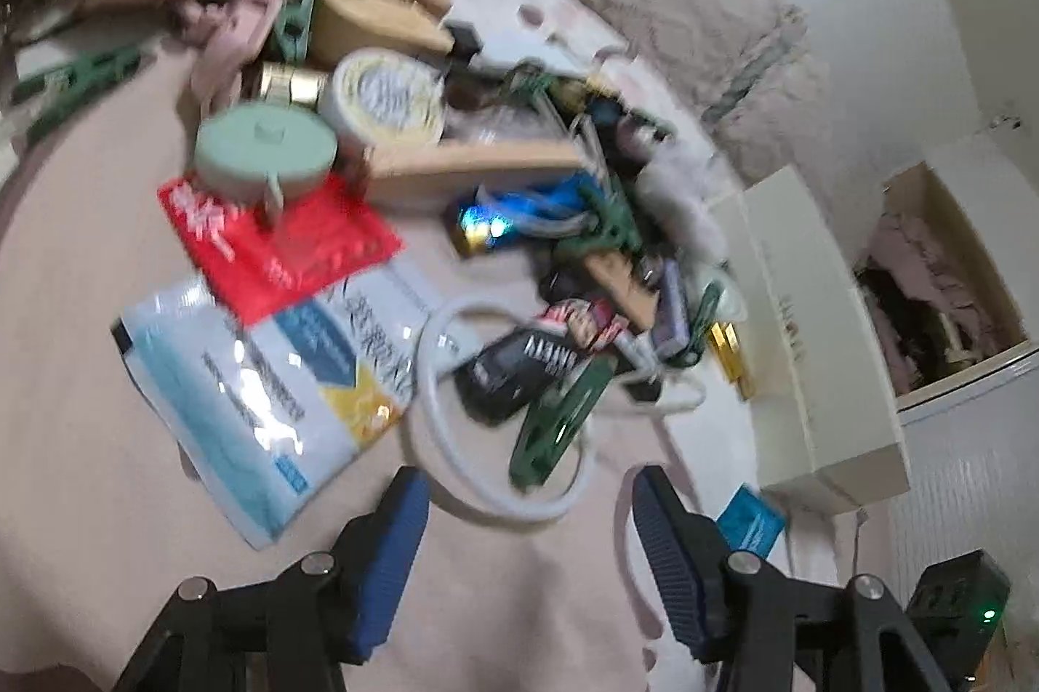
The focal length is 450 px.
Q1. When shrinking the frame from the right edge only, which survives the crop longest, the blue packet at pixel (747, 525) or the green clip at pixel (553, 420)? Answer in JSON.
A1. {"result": "the green clip"}

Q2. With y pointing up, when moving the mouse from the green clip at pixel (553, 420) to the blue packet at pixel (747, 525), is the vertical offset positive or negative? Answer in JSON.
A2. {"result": "negative"}

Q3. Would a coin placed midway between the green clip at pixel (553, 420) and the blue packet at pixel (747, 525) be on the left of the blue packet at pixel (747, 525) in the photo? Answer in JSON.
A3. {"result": "yes"}

